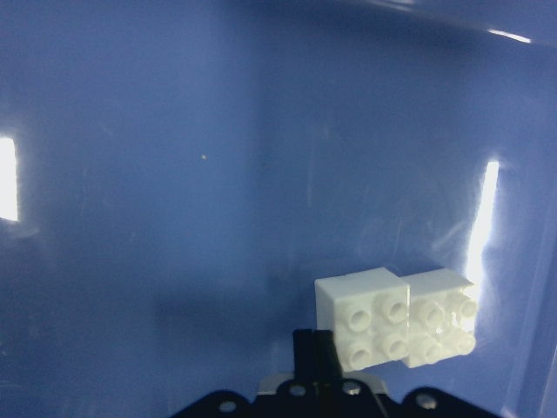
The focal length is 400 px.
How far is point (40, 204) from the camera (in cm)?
12.8
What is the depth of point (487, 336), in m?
0.20
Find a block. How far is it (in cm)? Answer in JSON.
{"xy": [362, 306], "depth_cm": 14.9}
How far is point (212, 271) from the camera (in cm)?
15.0
